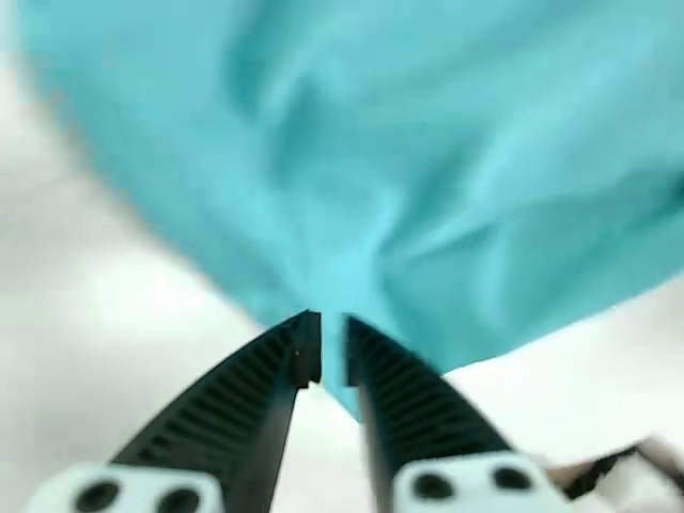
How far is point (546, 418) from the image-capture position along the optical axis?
22.1 centimetres

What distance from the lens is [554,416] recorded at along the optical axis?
22.1cm

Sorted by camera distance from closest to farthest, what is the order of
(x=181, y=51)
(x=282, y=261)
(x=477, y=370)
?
(x=181, y=51)
(x=282, y=261)
(x=477, y=370)

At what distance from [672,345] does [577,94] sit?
129 mm

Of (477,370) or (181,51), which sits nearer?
(181,51)

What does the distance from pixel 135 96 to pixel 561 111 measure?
0.11 metres

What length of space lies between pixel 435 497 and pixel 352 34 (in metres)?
0.10

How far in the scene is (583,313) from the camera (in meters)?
0.18

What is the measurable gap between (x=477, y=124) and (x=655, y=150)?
59 millimetres

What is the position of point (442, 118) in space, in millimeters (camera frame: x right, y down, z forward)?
(28, -38, 134)

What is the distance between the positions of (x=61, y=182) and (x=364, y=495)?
0.19 meters

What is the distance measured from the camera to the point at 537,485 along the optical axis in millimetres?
74

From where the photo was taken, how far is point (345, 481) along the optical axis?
0.741 ft

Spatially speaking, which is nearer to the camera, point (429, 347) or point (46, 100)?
point (46, 100)

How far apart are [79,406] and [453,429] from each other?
14.9cm

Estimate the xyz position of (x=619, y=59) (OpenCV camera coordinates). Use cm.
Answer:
(7.5, -5.3, 13.1)

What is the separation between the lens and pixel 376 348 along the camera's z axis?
4.55 inches

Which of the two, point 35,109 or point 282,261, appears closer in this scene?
point 35,109

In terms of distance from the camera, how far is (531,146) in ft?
0.47

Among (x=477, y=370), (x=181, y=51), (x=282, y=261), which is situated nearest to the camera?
(x=181, y=51)

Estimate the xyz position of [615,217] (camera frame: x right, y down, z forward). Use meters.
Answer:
(0.092, -0.013, 0.164)

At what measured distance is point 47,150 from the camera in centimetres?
12.5

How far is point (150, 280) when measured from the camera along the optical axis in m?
0.15
